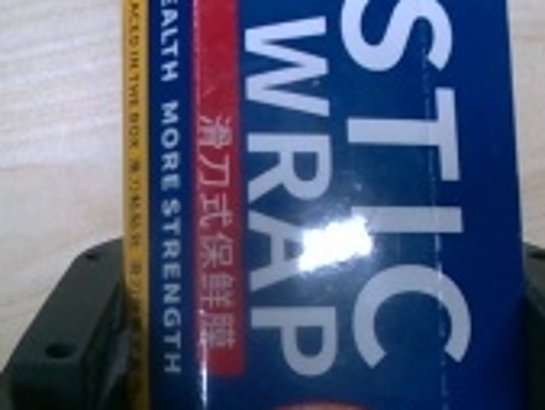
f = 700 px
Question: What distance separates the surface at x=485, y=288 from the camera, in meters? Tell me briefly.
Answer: Maybe 0.08 metres.

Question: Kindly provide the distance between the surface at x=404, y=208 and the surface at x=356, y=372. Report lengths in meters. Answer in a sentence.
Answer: It's about 0.02 metres.

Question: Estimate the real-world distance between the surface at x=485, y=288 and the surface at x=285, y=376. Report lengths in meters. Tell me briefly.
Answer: About 0.03 metres, straight-line.

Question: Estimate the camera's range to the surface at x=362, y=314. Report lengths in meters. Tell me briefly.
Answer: Depth: 0.08 metres.

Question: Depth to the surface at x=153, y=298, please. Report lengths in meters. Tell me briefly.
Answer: Somewhere near 0.08 metres.

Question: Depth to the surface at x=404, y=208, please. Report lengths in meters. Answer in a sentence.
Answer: The surface at x=404, y=208 sits about 0.08 metres away.

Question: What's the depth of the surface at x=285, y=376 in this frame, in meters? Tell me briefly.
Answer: Looks like 0.08 metres.

